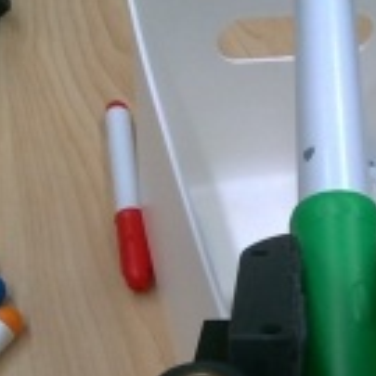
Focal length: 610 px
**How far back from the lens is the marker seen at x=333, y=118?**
~5.3 in

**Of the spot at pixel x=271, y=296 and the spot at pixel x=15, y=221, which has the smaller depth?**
the spot at pixel x=271, y=296

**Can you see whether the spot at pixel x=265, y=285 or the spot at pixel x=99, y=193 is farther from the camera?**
the spot at pixel x=99, y=193

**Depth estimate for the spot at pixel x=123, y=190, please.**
~13.7 in

